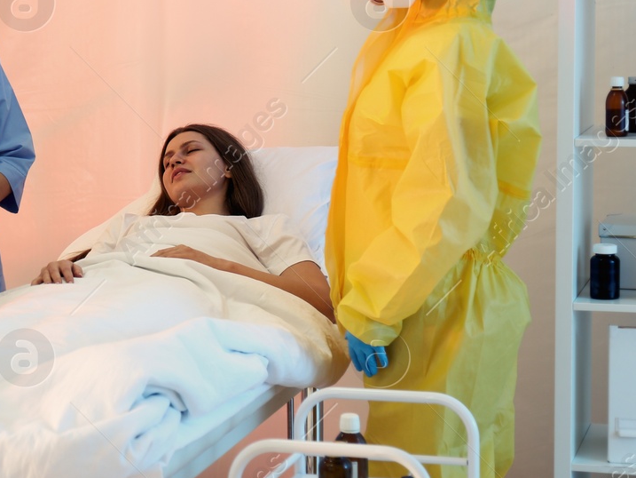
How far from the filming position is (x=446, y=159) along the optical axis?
2.24m

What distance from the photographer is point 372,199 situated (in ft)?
7.77

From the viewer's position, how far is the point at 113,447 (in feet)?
5.24

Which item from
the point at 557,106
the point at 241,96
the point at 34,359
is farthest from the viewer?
the point at 241,96

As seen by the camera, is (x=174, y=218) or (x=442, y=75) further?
(x=174, y=218)

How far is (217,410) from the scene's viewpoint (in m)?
1.97

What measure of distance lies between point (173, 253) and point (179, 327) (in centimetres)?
82

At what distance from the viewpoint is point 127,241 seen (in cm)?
291

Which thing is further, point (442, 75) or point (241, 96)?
point (241, 96)

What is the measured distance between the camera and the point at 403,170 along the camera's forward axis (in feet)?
7.63

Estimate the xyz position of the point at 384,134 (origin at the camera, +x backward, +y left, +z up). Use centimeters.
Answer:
(-235, -13, 20)

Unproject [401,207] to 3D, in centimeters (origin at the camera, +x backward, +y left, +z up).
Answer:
(-227, -15, 6)

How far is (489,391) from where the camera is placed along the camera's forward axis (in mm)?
2445

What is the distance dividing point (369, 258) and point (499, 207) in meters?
0.37

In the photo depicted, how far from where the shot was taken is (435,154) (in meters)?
2.24

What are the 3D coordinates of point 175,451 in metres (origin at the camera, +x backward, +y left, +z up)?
(-1.77, 0.21, -0.31)

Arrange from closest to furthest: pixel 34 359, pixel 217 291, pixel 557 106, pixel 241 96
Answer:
pixel 34 359
pixel 217 291
pixel 557 106
pixel 241 96

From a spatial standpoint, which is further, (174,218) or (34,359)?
(174,218)

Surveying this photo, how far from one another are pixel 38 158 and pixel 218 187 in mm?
850

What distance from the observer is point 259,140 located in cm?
355

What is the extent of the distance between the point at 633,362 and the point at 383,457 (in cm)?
131

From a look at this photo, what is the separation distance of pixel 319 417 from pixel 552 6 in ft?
4.32

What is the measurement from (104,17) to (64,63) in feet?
0.63
